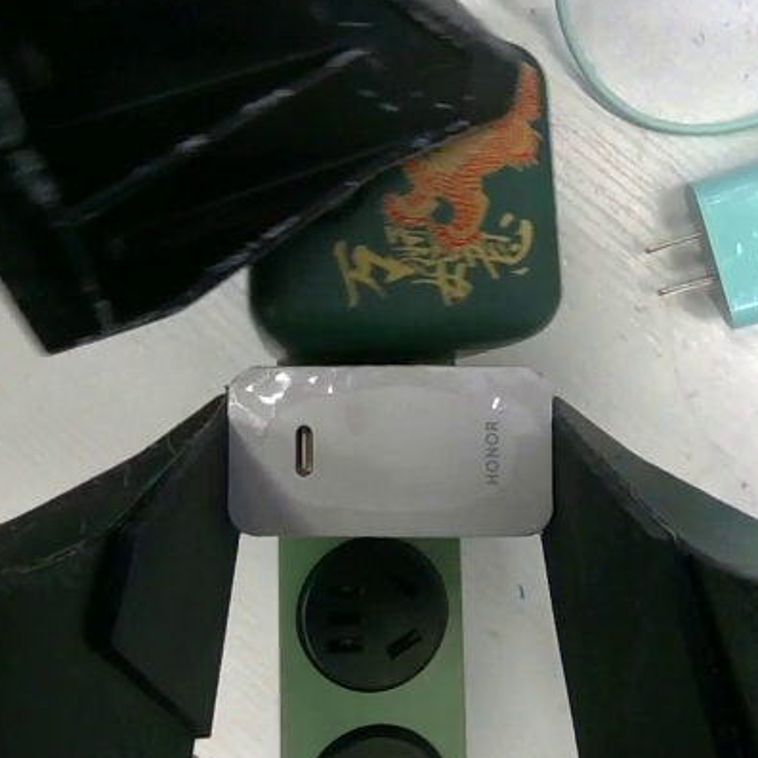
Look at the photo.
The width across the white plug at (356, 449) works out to 2.8cm.
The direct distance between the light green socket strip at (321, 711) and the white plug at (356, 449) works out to 8.6cm.
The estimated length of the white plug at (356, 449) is 5.4cm.
